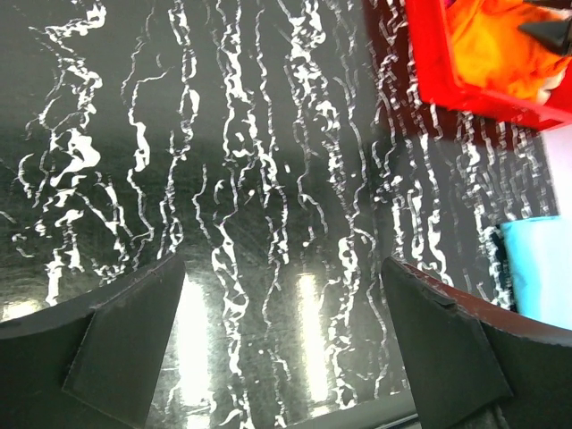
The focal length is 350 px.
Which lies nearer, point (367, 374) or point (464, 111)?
point (367, 374)

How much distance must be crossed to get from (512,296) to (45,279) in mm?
674

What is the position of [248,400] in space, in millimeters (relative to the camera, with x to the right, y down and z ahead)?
(-40, 189, 358)

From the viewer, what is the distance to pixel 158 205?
0.353 m

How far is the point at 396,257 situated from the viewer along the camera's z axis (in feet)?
1.602

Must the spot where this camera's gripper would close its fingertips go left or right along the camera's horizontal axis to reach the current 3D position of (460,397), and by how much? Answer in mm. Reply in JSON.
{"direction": "right", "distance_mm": 45}

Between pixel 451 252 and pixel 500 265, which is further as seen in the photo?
pixel 500 265

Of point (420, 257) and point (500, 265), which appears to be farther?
point (500, 265)

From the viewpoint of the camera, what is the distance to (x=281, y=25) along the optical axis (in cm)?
47.2

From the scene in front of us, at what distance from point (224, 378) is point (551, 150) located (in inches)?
32.68

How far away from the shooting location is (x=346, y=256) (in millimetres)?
448

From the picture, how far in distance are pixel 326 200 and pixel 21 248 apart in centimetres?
32.2

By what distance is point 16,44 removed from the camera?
32.1 centimetres

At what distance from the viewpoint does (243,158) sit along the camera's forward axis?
1.335 feet

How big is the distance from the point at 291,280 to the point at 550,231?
1.726ft

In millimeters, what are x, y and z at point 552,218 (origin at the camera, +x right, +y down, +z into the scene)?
(513, 1, 665)

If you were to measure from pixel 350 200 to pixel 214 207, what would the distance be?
18.9 centimetres

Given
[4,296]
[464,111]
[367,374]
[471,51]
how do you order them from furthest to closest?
[464,111] > [471,51] > [367,374] > [4,296]

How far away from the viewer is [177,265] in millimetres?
141

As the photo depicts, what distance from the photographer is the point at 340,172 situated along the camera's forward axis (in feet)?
1.545

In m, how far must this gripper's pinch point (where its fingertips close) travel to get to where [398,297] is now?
0.048

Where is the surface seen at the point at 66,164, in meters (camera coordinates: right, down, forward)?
(-0.205, -0.049, 0.321)

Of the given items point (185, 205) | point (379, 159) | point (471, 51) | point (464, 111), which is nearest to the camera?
point (185, 205)

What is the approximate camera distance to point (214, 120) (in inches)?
15.71

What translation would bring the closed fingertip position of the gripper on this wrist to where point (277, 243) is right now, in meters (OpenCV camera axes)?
(-0.010, 0.011, 0.258)

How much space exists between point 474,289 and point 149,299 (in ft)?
1.856

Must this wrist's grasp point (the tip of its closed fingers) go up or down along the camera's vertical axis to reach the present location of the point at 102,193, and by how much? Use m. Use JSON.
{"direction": "up", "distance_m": 0.043}
